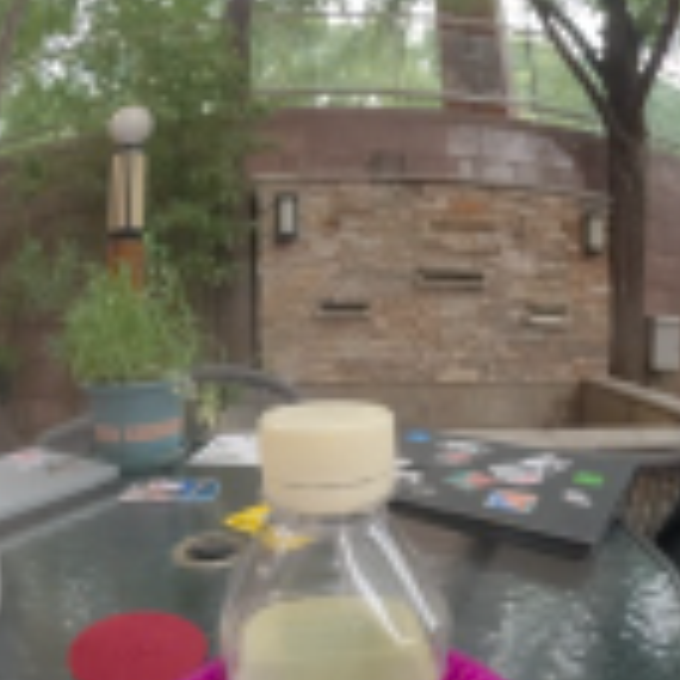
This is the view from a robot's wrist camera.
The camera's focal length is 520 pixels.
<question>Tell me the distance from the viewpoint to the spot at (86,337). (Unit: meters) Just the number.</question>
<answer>0.63</answer>
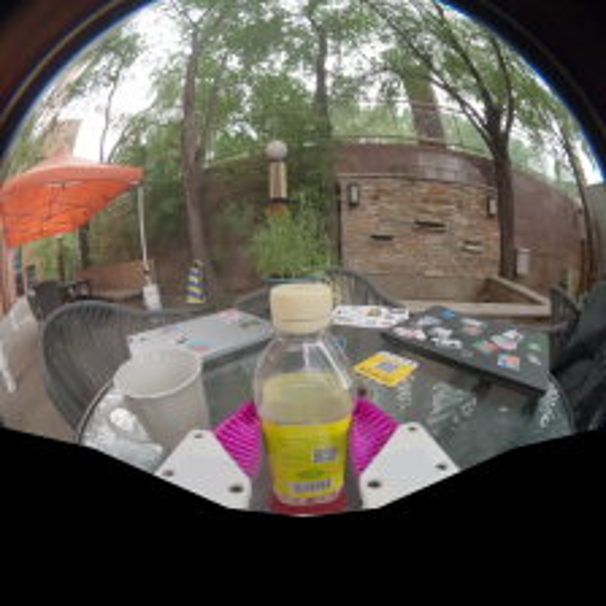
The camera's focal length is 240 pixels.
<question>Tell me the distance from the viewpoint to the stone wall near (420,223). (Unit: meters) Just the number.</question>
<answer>2.84</answer>
